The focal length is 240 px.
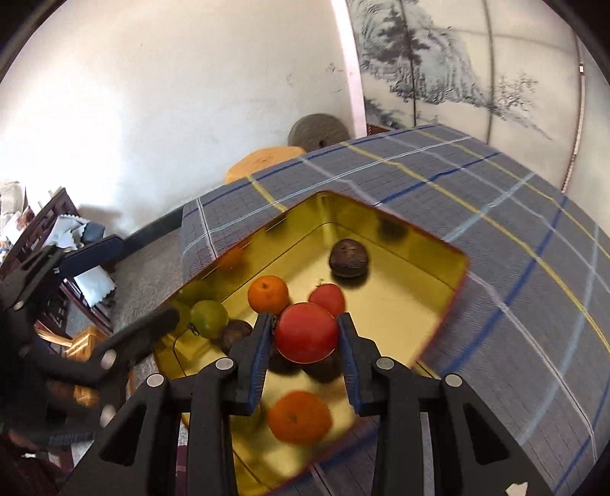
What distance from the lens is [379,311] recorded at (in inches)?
7.63

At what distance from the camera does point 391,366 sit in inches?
2.92

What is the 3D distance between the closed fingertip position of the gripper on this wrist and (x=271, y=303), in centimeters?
7.2

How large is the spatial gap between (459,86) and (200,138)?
1516mm

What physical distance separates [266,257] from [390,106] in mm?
1490

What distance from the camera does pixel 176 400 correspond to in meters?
0.061

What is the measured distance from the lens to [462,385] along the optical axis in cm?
5.9

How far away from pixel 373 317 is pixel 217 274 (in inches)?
5.85

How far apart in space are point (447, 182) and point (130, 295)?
163.7 centimetres

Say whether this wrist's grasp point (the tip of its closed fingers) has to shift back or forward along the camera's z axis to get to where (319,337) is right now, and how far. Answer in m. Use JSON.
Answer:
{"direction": "back", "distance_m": 0.024}

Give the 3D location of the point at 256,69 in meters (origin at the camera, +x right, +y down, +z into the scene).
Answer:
(-0.291, -1.191, 1.099)

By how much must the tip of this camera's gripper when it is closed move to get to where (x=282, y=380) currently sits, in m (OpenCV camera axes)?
(-0.018, 0.060, 0.040)

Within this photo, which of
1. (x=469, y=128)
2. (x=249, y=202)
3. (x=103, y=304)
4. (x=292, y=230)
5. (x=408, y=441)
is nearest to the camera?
(x=408, y=441)

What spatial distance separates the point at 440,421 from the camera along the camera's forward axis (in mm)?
53

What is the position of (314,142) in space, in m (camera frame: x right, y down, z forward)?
(0.078, -0.809, 1.481)

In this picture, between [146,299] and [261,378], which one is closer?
[261,378]

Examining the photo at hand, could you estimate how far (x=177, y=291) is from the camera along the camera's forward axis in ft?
0.623

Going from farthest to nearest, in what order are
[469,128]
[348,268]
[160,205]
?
[160,205] > [469,128] > [348,268]

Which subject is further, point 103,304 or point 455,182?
point 103,304

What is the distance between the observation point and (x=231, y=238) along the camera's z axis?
296 millimetres

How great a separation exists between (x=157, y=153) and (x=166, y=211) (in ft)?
1.429

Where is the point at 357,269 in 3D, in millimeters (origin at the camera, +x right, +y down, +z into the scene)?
(49, 10, 211)

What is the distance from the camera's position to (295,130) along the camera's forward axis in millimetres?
1402

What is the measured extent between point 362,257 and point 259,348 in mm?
148

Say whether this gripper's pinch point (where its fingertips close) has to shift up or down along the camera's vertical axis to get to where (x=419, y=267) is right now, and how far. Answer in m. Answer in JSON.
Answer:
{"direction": "up", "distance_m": 0.029}

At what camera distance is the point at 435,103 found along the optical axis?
892 mm

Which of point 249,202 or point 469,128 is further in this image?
point 469,128
